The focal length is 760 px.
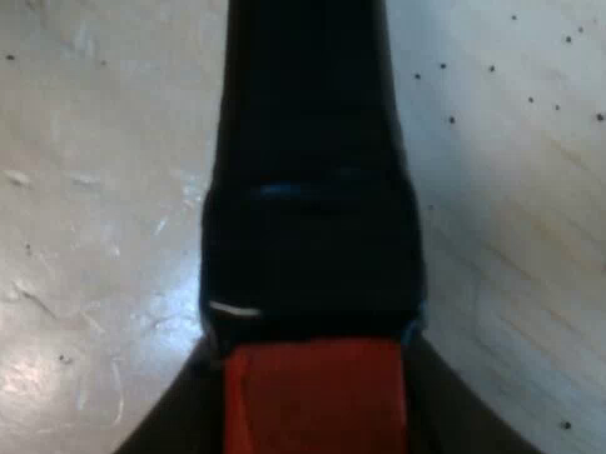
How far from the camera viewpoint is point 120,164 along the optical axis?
0.144 meters

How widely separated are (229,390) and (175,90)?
7.5 cm

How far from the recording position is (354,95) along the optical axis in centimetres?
10.2

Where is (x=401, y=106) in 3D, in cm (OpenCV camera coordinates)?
(1.9, -2.3, 14.7)

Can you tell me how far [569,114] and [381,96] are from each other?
0.061 meters

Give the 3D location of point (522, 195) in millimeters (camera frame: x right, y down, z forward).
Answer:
(42, -6, 147)

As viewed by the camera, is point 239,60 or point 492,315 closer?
point 239,60

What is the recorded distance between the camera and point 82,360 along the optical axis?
139 millimetres

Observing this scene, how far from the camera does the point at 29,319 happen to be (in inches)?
5.49

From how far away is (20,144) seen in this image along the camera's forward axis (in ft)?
0.470

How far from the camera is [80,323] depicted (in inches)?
5.49

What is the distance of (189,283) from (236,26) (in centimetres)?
5.2

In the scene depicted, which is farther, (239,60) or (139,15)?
(139,15)

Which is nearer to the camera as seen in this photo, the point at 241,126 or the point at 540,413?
the point at 241,126

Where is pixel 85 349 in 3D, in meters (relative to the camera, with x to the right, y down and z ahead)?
(-0.040, 0.022, 0.139)

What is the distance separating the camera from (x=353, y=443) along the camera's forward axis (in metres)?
0.085

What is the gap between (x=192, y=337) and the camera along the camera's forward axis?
0.458 ft

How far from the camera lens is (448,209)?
145 millimetres

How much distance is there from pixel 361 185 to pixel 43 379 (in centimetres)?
7.6

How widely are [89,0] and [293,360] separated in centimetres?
9.3

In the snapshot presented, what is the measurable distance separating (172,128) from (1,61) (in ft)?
0.113
